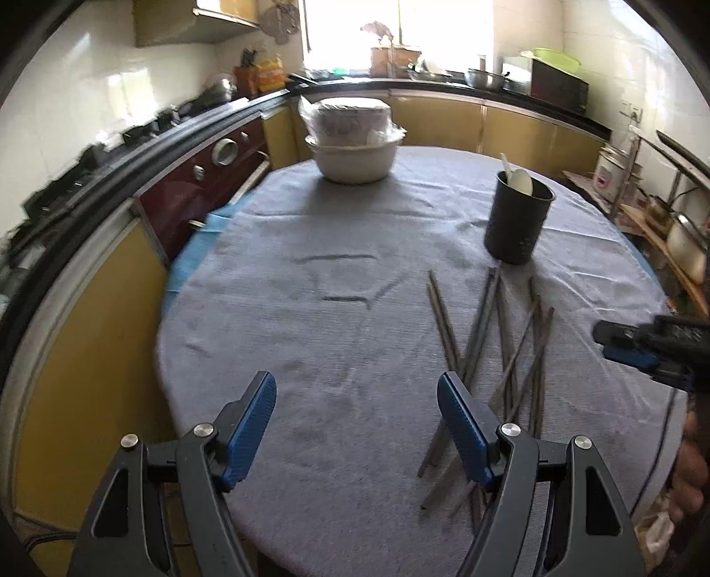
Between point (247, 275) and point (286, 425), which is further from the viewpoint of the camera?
point (247, 275)

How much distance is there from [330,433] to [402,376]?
7.8cm

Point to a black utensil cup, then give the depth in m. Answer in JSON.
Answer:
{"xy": [517, 218], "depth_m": 0.265}

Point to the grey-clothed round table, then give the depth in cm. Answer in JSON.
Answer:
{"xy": [310, 310], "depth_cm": 27.8}

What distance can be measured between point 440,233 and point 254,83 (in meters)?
1.562

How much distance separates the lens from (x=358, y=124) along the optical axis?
0.379 metres

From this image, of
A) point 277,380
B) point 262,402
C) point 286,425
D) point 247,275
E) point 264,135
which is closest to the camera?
point 262,402

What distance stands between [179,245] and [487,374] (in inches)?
18.45

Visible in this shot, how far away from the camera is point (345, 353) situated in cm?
24.3

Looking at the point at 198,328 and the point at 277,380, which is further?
the point at 198,328

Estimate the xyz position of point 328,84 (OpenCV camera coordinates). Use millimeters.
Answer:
(-108, -905, 846)

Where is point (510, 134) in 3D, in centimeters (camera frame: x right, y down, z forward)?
(72.4, -79.3, 93.5)

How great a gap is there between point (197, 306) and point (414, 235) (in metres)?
0.295

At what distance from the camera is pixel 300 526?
14.5 cm

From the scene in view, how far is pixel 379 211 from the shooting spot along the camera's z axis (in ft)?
1.313

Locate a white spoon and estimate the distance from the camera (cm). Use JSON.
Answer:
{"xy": [519, 179], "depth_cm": 23.7}

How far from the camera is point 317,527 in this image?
145mm

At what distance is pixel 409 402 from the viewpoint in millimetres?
209

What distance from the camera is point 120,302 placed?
254 mm

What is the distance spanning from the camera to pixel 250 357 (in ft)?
0.800

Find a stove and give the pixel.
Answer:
[132, 132]
